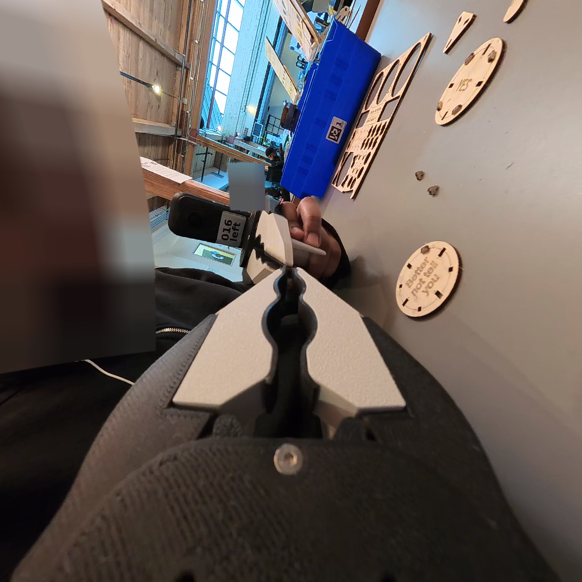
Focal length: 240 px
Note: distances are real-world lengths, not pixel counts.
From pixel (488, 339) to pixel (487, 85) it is 175 millimeters.
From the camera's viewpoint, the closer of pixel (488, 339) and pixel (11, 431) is pixel (488, 339).
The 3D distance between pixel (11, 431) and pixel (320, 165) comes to 586 millimeters.
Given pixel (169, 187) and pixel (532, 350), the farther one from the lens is pixel (169, 187).
